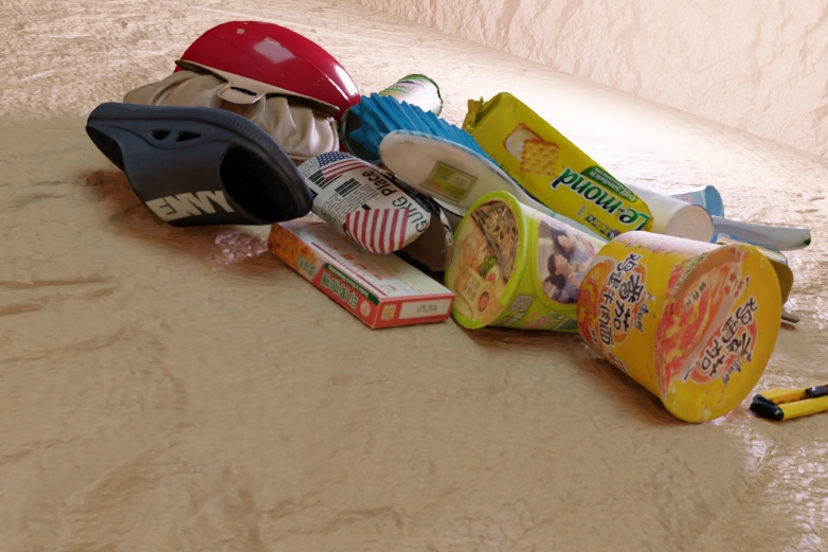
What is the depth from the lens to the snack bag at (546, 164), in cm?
99.6
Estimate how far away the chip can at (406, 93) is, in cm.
116.7
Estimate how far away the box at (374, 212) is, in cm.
81.6
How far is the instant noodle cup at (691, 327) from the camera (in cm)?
76.0
